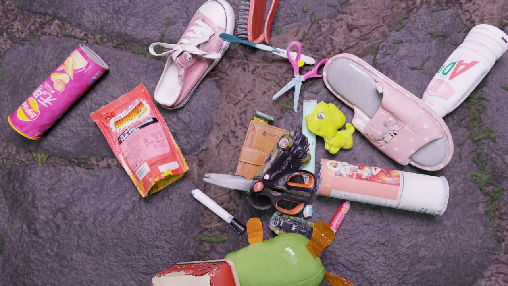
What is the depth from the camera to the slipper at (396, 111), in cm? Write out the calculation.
Edge pixels: (323, 67), (450, 160)
Actual size across the line of sight ≈ 27.6 cm
Size in pixels = √((450 − 323)² + (160 − 67)²) = 157 px
Focal length ≈ 360 px
Distance from the camera = focal length × actual size ÷ size in pixels = 360 × 27.6 ÷ 157 = 63.3 cm
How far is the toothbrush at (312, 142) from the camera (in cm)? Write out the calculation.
Edge pixels: (309, 99), (306, 217)
Actual size across the line of sight ≈ 22.4 cm
Size in pixels = √((309 − 306)² + (217 − 99)²) = 118 px
Distance from the camera = focal length × actual size ÷ size in pixels = 360 × 22.4 ÷ 118 = 68.3 cm
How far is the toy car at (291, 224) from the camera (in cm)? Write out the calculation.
Edge pixels: (270, 220), (312, 233)
Actual size across the line of sight ≈ 8.3 cm
Size in pixels = √((312 − 270)² + (233 − 220)²) = 44 px
Distance from the camera = focal length × actual size ÷ size in pixels = 360 × 8.3 ÷ 44 = 67.9 cm
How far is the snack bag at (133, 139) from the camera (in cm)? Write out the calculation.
Edge pixels: (116, 99), (168, 185)
Actual size across the line of sight ≈ 20.0 cm
Size in pixels = √((168 − 116)² + (185 − 99)²) = 100 px
Distance from the camera = focal length × actual size ÷ size in pixels = 360 × 20.0 ÷ 100 = 72.0 cm
